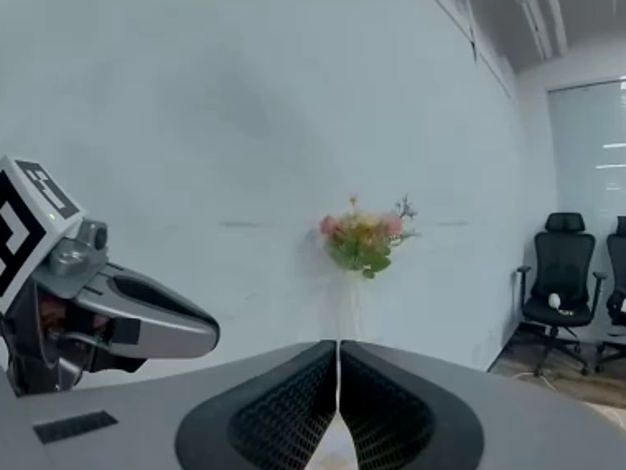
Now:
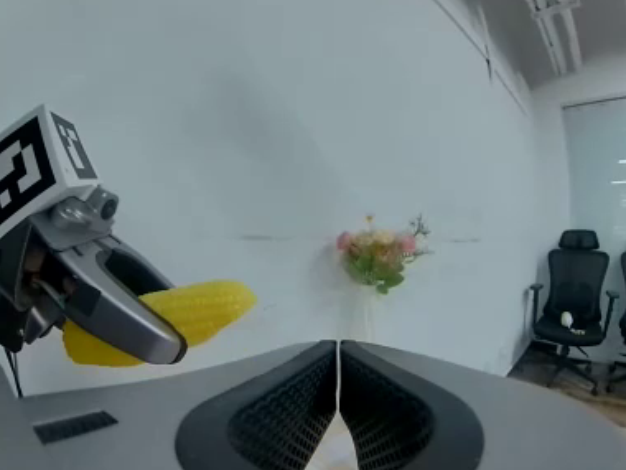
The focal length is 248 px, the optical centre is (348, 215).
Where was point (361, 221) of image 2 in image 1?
[345, 204]
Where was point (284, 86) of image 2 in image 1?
[262, 66]
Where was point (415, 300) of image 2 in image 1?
[402, 284]
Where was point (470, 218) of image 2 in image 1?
[456, 201]
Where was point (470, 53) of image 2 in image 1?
[455, 36]
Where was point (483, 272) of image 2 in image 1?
[471, 255]
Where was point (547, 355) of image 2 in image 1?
[536, 336]
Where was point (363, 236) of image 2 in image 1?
[347, 220]
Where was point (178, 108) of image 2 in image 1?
[151, 90]
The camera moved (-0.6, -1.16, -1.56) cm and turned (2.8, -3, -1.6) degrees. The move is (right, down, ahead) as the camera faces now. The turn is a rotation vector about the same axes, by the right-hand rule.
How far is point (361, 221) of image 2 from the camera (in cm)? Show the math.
Match in image 1: (345, 204)
Lens distortion: small
Corrected for the turn = (345, 204) rotated by (-2.8, 3, 1.6) degrees = (358, 216)
Parallax in y = 216 − 221 = -5 px, too small to triangulate
Depth ≈ 60.3 cm
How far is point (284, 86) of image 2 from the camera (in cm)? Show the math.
Match in image 1: (262, 66)
Lens distortion: too large to triangulate
Depth ≈ 47.5 cm
